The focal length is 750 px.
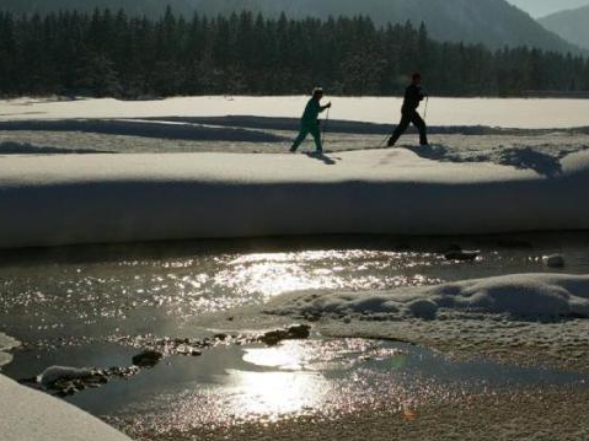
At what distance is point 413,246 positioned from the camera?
1086cm

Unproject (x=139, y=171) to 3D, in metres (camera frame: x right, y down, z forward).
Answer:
(-2.47, -0.83, 12.24)

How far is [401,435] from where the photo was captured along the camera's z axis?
4.79m

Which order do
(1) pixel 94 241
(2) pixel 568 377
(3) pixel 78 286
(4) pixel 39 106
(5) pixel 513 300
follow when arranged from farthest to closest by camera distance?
1. (4) pixel 39 106
2. (1) pixel 94 241
3. (3) pixel 78 286
4. (5) pixel 513 300
5. (2) pixel 568 377

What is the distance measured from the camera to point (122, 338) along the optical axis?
709 cm

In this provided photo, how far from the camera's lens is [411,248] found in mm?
10693

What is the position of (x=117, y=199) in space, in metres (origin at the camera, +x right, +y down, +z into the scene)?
(-2.62, -0.35, 11.40)

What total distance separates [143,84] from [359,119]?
52230 millimetres

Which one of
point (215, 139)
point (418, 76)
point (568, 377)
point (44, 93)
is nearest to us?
point (568, 377)

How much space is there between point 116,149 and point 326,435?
14.7 meters

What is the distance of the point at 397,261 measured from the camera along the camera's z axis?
9.99 metres

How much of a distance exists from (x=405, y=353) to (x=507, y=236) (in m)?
5.80

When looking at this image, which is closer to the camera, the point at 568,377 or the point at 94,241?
the point at 568,377

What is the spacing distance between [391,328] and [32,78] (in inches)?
2996

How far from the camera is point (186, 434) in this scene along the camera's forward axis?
4.94 m

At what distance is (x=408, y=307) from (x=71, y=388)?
3.21m

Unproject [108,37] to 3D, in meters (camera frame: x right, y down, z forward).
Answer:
(-18.82, -18.88, 76.44)

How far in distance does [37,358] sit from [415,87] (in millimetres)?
11761

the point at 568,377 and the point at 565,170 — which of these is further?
the point at 565,170

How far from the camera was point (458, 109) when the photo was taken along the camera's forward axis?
3255 centimetres

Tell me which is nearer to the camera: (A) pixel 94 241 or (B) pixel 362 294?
(B) pixel 362 294

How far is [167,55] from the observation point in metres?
77.1

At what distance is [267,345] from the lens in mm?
6711
